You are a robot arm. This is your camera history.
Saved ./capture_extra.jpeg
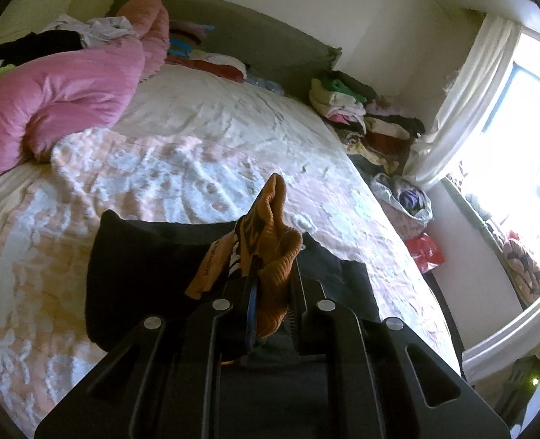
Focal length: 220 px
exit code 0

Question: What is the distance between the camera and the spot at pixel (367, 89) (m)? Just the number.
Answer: 1.44

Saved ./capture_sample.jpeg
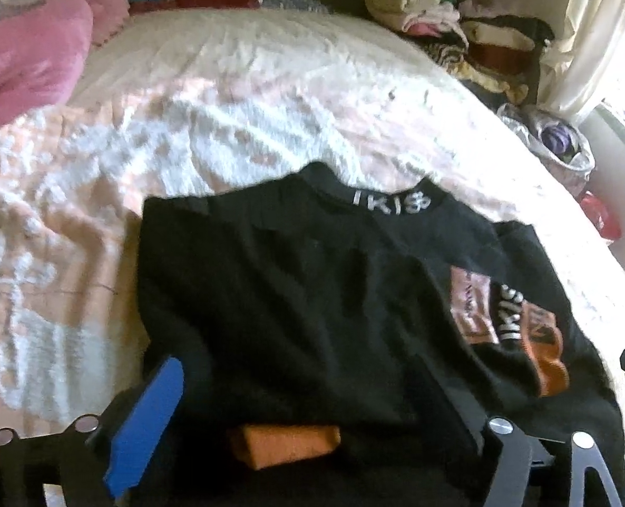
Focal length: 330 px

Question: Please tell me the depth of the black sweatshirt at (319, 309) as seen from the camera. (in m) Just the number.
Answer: 0.20

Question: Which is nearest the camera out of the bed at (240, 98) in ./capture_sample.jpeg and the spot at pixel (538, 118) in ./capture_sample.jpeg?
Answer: bed at (240, 98) in ./capture_sample.jpeg

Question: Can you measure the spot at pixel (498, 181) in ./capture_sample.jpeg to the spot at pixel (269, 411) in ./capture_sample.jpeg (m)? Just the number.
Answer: 0.45

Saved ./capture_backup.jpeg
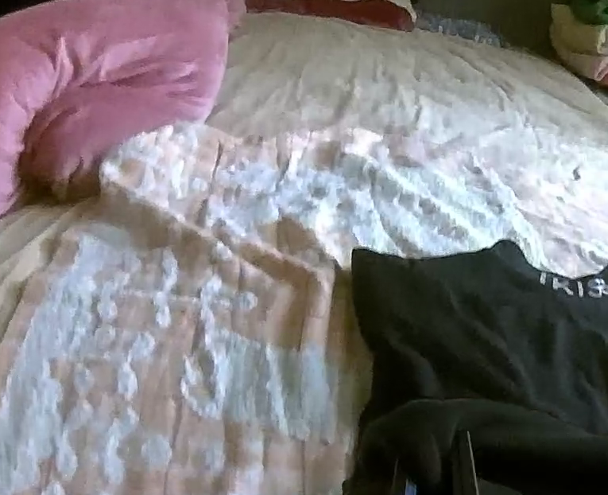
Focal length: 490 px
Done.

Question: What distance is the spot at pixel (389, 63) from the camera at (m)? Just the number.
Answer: 1.11

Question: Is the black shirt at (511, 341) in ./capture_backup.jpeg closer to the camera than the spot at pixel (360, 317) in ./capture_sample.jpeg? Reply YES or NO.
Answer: NO

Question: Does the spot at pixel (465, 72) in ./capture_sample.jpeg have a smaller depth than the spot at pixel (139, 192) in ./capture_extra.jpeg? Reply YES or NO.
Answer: NO

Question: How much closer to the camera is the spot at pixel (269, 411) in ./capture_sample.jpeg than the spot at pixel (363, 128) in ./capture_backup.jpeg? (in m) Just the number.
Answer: 0.58

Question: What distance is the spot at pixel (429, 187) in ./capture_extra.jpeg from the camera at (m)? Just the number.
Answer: 1.47

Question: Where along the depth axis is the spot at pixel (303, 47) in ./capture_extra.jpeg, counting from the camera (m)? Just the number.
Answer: 1.48

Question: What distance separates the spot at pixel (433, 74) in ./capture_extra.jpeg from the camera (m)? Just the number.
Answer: 1.50

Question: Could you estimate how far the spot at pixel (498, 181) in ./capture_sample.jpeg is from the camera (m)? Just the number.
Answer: 0.42

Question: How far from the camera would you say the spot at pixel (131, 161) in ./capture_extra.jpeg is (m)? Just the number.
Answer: 0.38

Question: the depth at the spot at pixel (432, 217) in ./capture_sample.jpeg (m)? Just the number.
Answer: 0.30

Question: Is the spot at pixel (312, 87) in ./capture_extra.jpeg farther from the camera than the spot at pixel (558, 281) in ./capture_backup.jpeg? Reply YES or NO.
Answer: YES

